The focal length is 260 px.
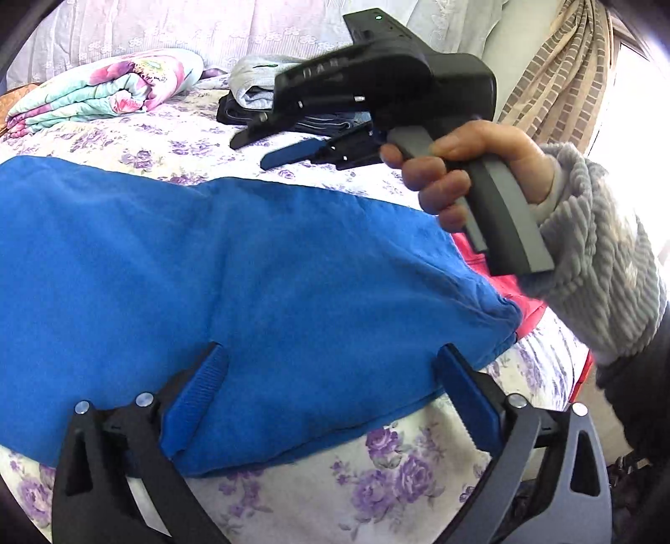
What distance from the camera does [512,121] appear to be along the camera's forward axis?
1.919 feet

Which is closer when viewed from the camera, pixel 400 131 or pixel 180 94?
pixel 400 131

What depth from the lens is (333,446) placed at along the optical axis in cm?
9.2

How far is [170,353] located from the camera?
86mm

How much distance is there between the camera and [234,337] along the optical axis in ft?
0.352

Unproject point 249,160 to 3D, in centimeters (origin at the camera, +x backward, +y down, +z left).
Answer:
(-27.2, -13.6, 9.7)

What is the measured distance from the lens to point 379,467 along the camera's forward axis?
89 millimetres

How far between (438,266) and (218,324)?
0.561 feet

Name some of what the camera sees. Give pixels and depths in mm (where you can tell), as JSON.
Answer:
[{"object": "rolled floral blanket", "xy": [96, 92]}, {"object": "curtain", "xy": [553, 80]}, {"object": "blue pants", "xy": [210, 268], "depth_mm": 123}]

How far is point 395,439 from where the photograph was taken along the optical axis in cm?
10.0

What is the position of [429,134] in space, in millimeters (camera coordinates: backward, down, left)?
(-126, -83, -58)

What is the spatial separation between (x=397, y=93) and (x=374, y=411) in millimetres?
157

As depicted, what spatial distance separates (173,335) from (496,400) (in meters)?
0.125

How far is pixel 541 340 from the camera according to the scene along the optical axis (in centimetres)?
20.4

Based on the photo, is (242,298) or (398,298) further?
(398,298)

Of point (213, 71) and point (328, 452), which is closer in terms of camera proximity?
point (328, 452)

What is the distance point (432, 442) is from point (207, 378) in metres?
0.109

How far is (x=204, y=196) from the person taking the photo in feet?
0.514
